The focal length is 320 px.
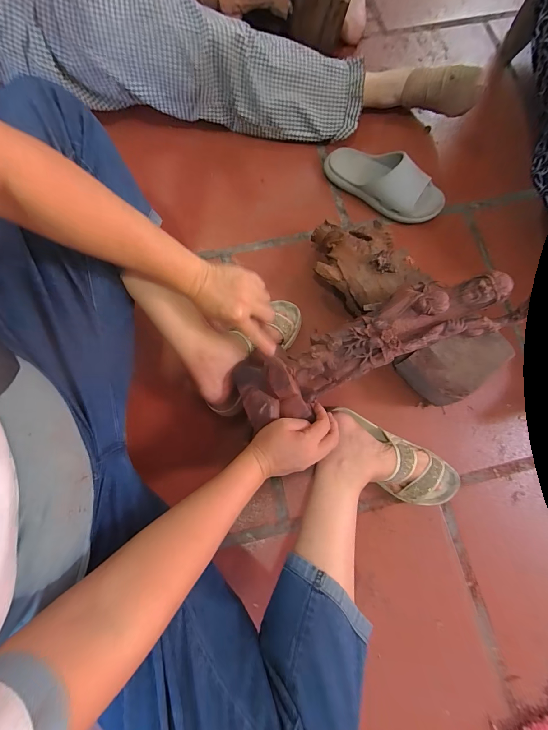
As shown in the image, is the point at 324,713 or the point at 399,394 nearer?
the point at 324,713

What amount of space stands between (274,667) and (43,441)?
310 millimetres

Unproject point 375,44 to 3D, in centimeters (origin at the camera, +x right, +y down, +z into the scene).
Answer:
(24.7, -78.1, 76.9)

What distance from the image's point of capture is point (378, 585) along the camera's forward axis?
49.6 cm

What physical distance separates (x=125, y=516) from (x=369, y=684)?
1.447ft

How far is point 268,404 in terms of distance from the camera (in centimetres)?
44.3

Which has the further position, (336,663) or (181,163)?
(181,163)

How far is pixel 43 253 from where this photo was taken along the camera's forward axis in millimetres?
346

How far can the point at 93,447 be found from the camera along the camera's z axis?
339 millimetres

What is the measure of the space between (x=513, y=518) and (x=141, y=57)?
1016mm

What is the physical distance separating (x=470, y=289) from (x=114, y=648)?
0.533 metres

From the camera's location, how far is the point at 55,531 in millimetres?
268

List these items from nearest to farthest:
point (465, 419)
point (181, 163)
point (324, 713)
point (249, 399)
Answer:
point (324, 713), point (249, 399), point (465, 419), point (181, 163)

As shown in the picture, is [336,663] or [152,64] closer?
[336,663]

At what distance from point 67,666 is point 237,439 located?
1.123 ft

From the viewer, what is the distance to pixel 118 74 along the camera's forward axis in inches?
22.57

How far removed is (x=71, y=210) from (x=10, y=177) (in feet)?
0.156

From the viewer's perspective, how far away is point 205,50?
55.5 centimetres

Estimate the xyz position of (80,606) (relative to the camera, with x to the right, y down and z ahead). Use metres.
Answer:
(-0.144, 0.180, 0.235)

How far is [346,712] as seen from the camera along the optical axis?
0.944 feet

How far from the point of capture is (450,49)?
2.494 ft

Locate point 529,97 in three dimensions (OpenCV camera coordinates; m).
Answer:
(0.576, -0.604, 0.711)

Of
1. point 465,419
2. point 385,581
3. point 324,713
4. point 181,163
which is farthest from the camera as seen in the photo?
point 181,163
